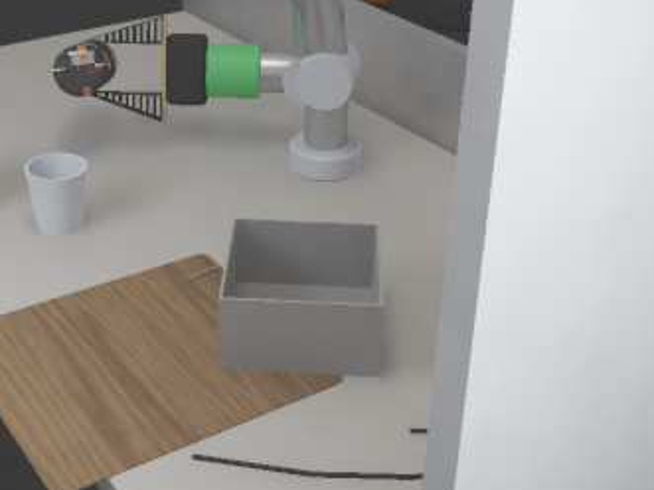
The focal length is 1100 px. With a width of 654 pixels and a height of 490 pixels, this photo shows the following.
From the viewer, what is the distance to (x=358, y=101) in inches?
62.83

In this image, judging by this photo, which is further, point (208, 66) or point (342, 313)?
point (208, 66)

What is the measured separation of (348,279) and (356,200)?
20.2 cm

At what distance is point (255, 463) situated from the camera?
3.033 feet

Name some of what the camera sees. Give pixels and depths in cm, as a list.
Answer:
- jar (83, 68): 133.0 cm
- bin (301, 273): 115.4 cm
- cup (58, 196): 119.9 cm

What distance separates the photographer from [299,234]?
1.129 m

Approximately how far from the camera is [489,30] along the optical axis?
402 millimetres

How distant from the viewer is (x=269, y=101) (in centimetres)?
158.6

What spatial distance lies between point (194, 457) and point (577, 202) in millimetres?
546

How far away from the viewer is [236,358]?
1.028m

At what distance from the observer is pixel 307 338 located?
1.016 meters

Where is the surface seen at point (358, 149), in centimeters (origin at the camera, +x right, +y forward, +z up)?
(4.0, 138.5, 12.1)

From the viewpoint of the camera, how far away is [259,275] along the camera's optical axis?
115.5cm

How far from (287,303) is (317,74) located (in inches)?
15.92

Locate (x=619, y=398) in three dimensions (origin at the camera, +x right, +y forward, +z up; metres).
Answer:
(0.147, 0.565, -0.077)

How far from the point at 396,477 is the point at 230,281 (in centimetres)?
27.3
